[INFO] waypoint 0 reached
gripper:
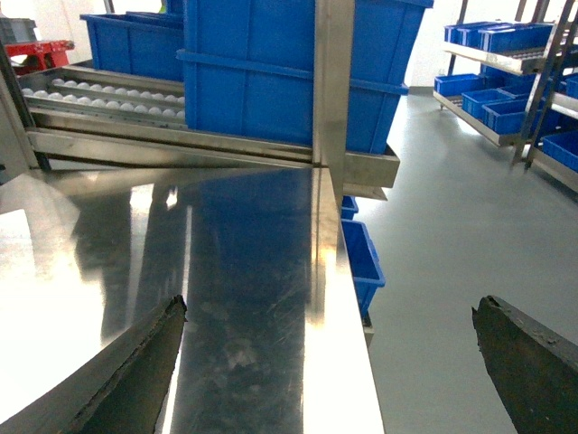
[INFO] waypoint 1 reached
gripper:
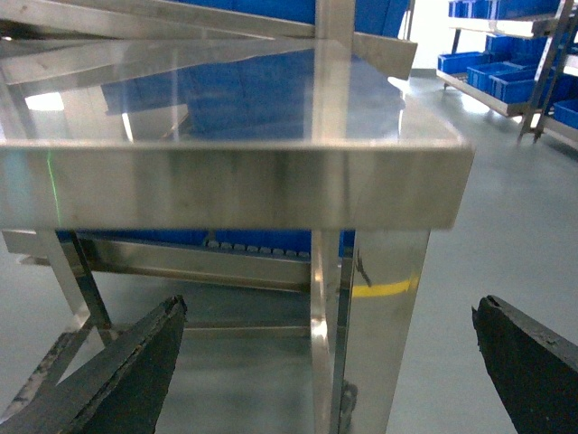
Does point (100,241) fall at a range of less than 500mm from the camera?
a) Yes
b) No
b)
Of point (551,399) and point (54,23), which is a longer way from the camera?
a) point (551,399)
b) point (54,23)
b)
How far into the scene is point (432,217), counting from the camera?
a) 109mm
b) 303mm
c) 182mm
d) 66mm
c)
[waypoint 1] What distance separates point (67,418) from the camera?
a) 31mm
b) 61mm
b)
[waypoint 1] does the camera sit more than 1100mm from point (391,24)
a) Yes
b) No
b)
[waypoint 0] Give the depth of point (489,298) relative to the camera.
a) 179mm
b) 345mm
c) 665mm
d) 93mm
d)
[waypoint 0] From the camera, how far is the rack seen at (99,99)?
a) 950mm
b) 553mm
a)
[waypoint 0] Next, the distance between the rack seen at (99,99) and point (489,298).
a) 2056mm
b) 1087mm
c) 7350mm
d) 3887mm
b)
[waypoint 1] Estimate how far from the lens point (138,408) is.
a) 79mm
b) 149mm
a)
